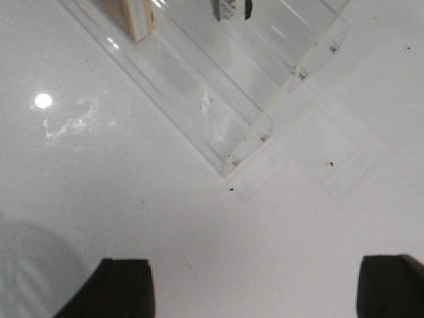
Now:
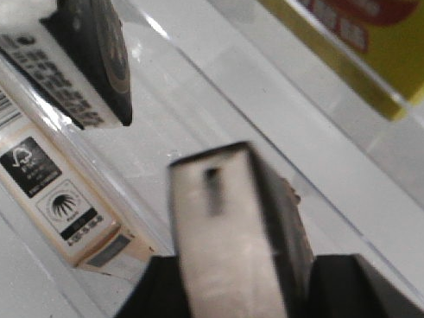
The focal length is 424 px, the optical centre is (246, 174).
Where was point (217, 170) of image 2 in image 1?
out of view
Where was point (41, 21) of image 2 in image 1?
out of view
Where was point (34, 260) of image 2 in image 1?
[74, 36]
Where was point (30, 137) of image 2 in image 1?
out of view
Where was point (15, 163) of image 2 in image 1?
out of view
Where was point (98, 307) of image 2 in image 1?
[116, 63]
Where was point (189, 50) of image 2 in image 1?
out of view
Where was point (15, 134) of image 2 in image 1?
out of view
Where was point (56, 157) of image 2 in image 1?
out of view
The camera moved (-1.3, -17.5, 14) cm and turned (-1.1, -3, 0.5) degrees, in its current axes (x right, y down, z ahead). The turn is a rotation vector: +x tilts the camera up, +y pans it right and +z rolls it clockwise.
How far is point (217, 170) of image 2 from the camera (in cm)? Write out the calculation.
Match in image 1: out of view, so can't triangulate
Estimated depth ≈ 9.8 cm
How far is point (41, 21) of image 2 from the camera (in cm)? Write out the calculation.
Match in image 1: out of view, so can't triangulate
Estimated depth ≈ 11.8 cm
